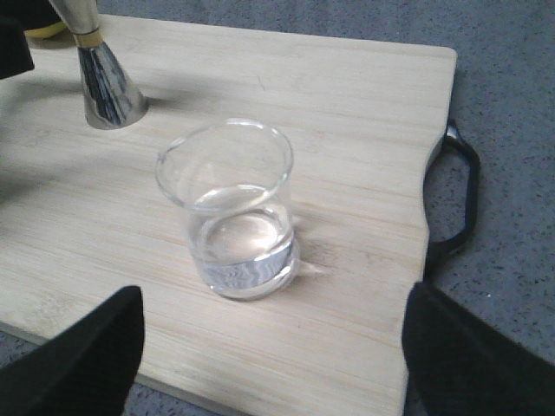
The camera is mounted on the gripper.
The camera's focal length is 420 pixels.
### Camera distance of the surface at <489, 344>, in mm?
84

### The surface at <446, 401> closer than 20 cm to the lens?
yep

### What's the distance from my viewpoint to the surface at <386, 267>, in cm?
18.4

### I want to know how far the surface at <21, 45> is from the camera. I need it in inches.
7.4

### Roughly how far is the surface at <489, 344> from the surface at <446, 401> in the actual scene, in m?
0.018

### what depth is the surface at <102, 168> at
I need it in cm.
24.6

